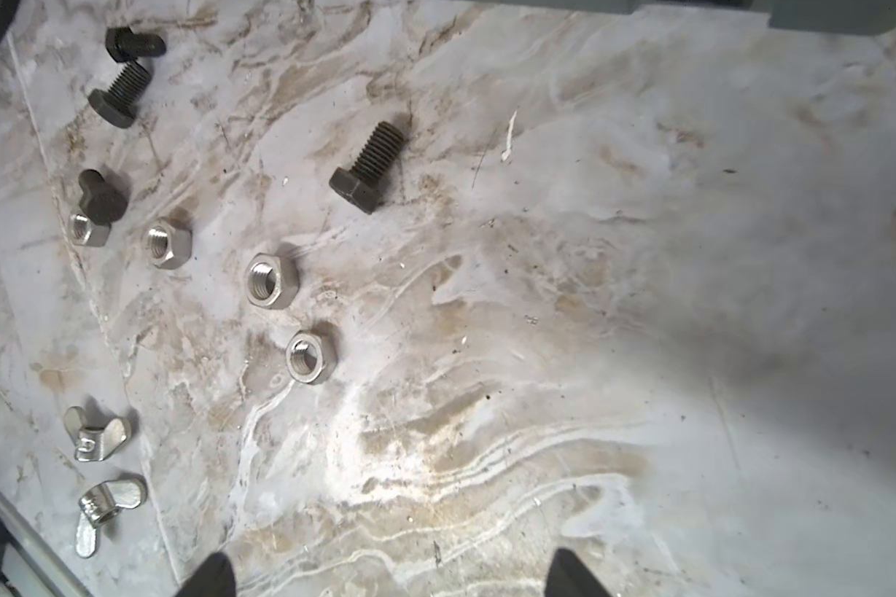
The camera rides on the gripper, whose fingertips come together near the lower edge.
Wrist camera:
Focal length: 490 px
Could you estimate how far the round-holed nut seen at (272, 275) is from the fingertips of the gripper? 6.7 in
